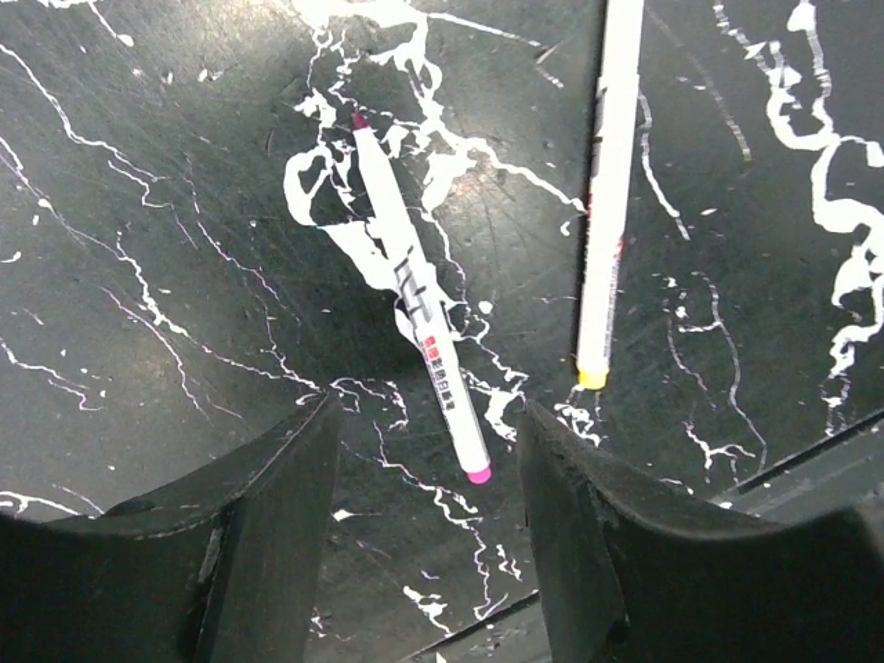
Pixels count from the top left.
How much jaw opening does the white pen at (x=416, y=275) require? (in inches) Leave out the unit. -> 0.4
Which is further into the scene, the pink cap at (x=479, y=477) or the white pen at (x=416, y=275)? -> pink cap
The yellow cap at (x=590, y=380) and the white pen at (x=416, y=275): distance? (in inches) Leave out the unit. -> 2.9
